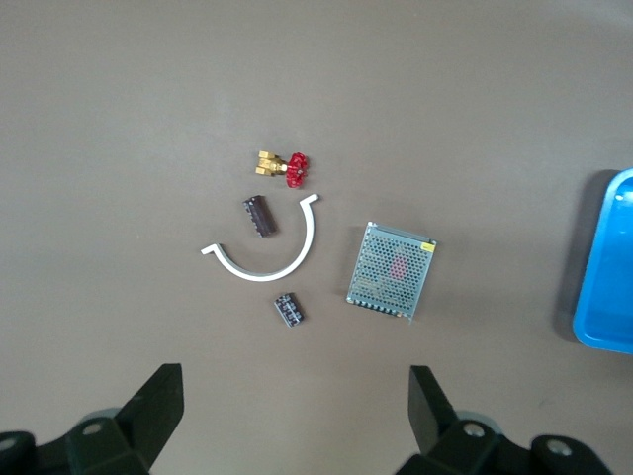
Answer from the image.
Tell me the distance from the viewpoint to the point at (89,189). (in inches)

24.2 in

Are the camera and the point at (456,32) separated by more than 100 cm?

no

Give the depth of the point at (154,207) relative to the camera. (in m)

0.611 m

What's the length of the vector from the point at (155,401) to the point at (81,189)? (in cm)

60.6 cm

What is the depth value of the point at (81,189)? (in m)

0.616 m

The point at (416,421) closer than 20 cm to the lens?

yes

